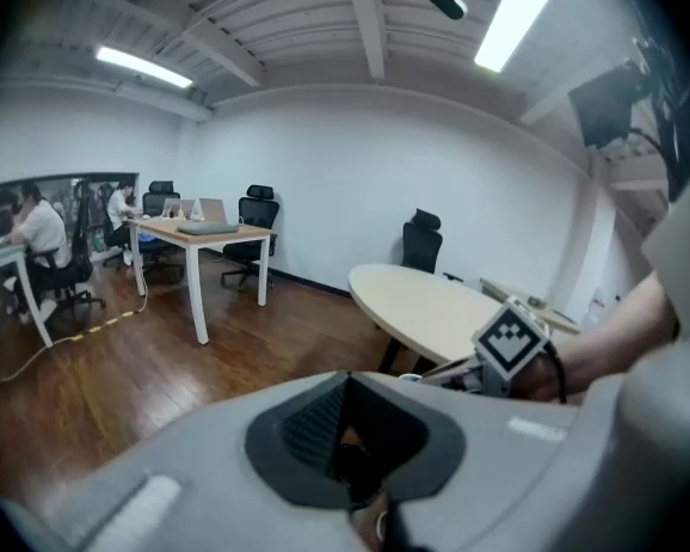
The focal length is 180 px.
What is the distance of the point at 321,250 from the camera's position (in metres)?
2.07

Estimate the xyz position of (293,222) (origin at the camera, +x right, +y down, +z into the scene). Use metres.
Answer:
(-0.614, -0.639, 2.058)

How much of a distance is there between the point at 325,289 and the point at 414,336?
6.058ft

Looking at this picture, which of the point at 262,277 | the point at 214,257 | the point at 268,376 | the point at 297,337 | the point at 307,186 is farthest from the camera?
the point at 214,257

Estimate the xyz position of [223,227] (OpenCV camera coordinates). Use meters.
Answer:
(-0.704, -0.291, 0.915)

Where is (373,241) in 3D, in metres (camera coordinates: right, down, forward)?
(0.302, -0.367, 1.912)

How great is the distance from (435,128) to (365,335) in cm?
214.6

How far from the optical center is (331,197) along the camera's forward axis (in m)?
1.88

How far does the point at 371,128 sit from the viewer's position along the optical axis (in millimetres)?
1586

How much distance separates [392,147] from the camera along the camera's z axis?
1.60 meters

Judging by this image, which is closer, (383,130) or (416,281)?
(416,281)

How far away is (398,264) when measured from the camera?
1.91 metres

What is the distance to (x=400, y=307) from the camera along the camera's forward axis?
0.54 metres

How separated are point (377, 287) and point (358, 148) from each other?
67.07 inches

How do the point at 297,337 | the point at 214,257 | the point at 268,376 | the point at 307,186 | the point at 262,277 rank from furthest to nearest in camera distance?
the point at 214,257
the point at 307,186
the point at 262,277
the point at 297,337
the point at 268,376

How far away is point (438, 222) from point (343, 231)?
38.98 inches

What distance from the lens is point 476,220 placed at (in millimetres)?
1599

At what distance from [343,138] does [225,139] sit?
5.768 ft

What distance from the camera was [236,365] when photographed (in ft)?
2.93

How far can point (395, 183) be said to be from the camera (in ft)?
5.58

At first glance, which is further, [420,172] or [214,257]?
[214,257]

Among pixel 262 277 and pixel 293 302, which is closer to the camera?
pixel 262 277

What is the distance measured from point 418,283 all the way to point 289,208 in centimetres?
175.2
